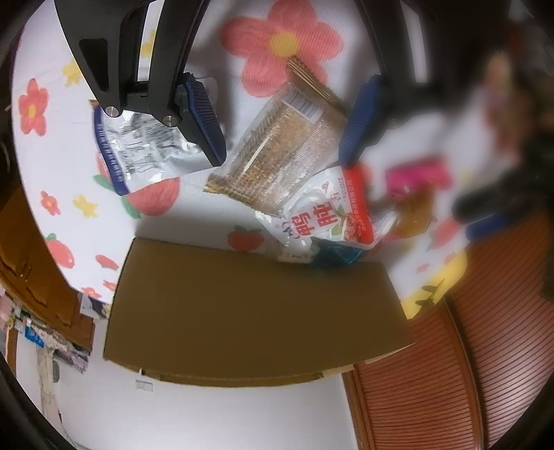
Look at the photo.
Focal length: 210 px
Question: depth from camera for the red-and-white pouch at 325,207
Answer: About 16.4 centimetres.

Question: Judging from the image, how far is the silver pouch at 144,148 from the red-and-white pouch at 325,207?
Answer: About 13.4 centimetres.

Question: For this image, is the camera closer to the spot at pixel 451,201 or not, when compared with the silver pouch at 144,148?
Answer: No.

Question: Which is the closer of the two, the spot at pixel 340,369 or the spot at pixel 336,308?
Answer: The spot at pixel 336,308.

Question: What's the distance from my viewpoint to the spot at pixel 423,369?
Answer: About 60.1 centimetres.

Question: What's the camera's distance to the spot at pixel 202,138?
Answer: About 8.5 centimetres.

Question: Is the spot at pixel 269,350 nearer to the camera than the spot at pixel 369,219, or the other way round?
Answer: The spot at pixel 269,350.

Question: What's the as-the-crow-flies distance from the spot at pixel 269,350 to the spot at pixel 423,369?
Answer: About 94.3 centimetres.

